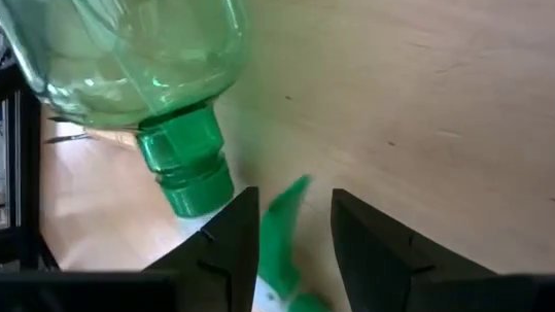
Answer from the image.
What's the camera depth reading for the green trigger at 288,210?
(1) 69 mm (2) 146 mm (3) 309 mm (4) 655 mm
2
What's the camera depth reading for the spot at pixel 503,185?
(1) 96 mm (2) 48 mm
1
What's the camera depth reading for the spot at pixel 259,262?
(1) 133 mm (2) 239 mm (3) 74 mm
1
